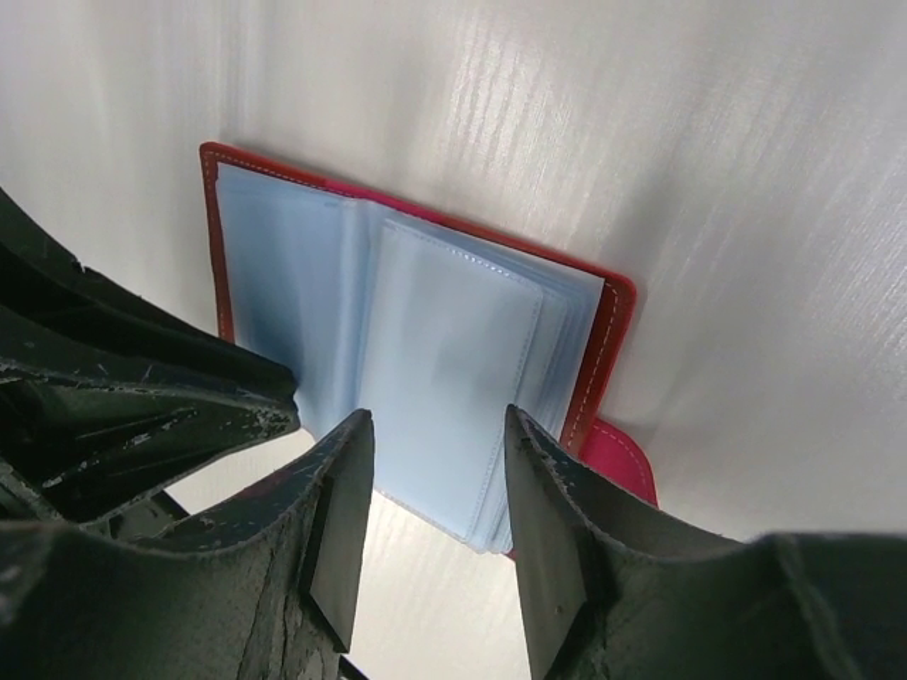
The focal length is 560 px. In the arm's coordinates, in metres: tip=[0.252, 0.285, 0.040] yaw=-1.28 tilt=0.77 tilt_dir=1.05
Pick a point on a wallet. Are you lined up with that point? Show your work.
Wallet: at (423, 318)
Going straight down, the gripper lands at: (478, 393)
Gap right in the image ≈ -0.019 m
Gap up in the image ≈ 0.019 m
Image right, in the arm's axes = (cos(yaw), sin(yaw)) = (cos(-1.28), sin(-1.28)) = (0.287, -0.958)
Image up, in the arm's axes = (-sin(yaw), cos(yaw)) = (0.958, 0.287)
Move = gap right × image right + gap up × image up = -0.019 × (0.287, -0.958) + 0.019 × (0.958, 0.287) = (0.013, 0.024) m
New position = tip + move = (0.252, 0.285) + (0.013, 0.024) = (0.265, 0.309) m
Distance to move = √(0.013² + 0.024²) = 0.027 m
Lined up (within 0.02 m)? 0.027 ≥ 0.02, so no
